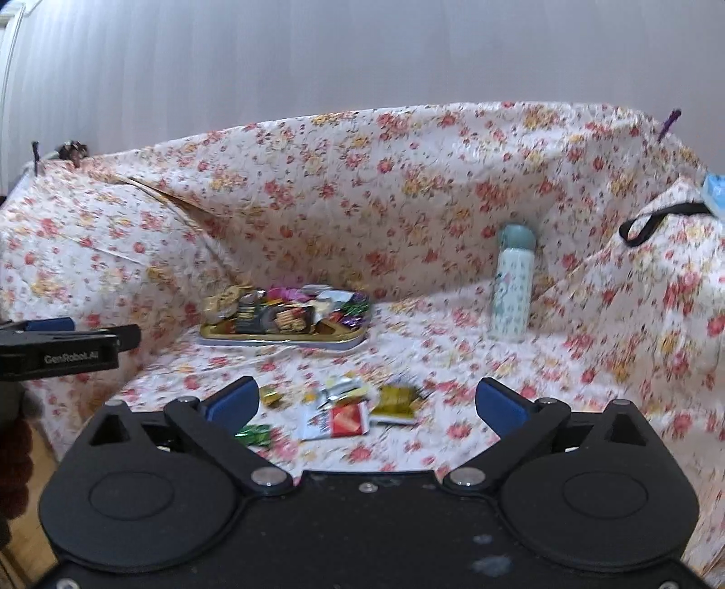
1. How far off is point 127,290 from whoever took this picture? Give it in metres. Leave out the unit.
0.461
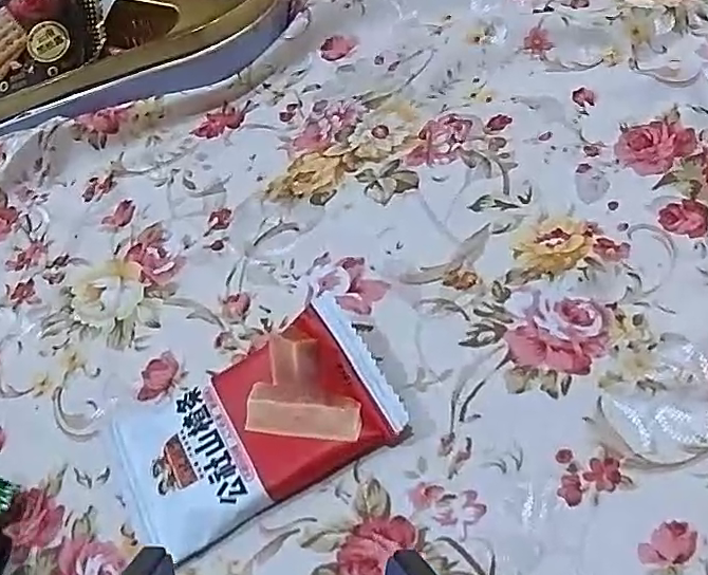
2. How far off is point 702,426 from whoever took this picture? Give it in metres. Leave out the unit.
0.183
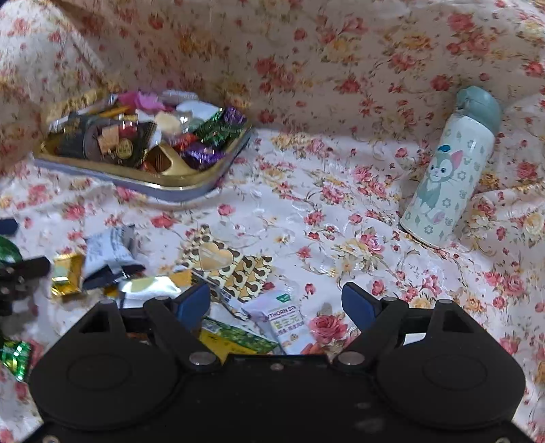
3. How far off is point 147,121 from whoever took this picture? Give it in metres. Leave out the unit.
0.226
